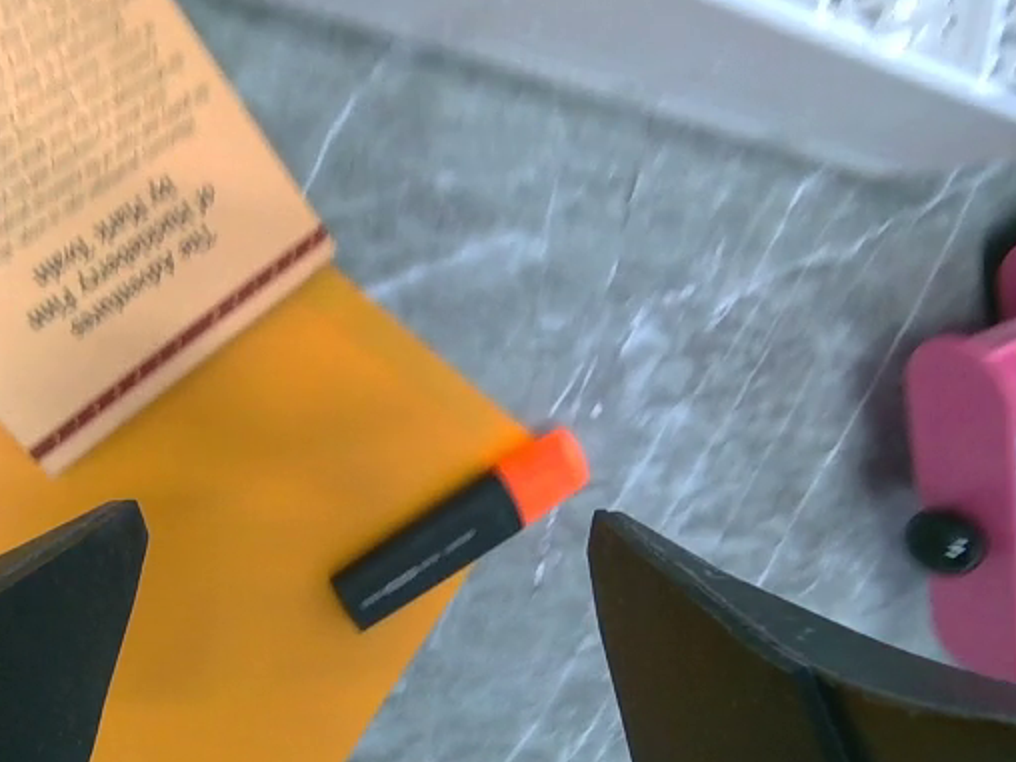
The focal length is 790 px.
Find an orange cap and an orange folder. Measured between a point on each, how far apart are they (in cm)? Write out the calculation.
Orange cap: at (545, 471), depth ≈ 29.2 cm
Orange folder: at (161, 569), depth ≈ 25.2 cm
Difference in the image plane ≈ 13.4 cm
Depth difference = 29.2 - 25.2 = 4.0 cm
Distance = √(difference in the image plane² + depth difference²) = √(13.4² + 4.0²) = 14.0 cm
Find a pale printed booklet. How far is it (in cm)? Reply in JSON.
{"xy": [21, 169], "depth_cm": 19.8}
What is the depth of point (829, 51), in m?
0.231
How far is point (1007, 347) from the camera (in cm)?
29.9
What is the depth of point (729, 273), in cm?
33.7
